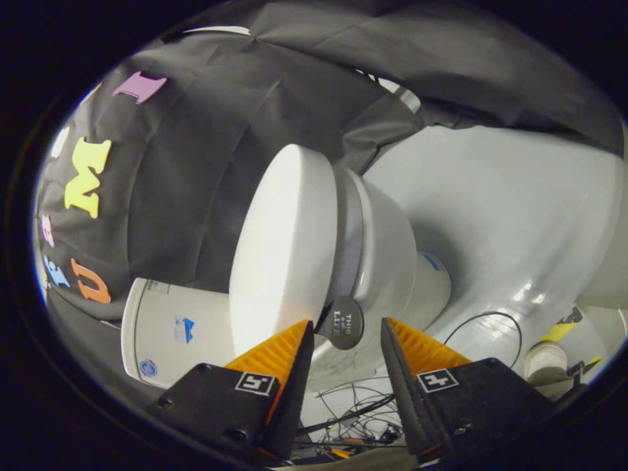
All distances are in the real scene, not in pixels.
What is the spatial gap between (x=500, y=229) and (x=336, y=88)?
0.715 meters

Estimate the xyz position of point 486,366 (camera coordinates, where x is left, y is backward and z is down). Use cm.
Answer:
(-7.2, -5.3, 6.7)

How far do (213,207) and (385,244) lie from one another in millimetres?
810

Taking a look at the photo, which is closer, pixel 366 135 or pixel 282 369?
pixel 282 369

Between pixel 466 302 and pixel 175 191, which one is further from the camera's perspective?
pixel 175 191

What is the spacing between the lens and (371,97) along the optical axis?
60.4 centimetres

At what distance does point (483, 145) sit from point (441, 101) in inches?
8.06

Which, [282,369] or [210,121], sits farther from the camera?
[210,121]

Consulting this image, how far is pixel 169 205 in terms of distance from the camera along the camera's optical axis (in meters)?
0.727

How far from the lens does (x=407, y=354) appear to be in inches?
3.42

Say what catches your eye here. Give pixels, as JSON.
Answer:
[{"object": "closed toilet lid", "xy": [283, 248]}]

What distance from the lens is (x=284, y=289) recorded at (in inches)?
6.53

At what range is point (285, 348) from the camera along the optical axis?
107 mm

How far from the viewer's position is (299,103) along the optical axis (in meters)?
0.643

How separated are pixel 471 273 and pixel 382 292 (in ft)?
1.148

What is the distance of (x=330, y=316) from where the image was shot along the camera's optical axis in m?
0.170

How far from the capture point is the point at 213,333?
430mm

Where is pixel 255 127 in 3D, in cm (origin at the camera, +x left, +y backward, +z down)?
(23.9, -70.3, -46.6)
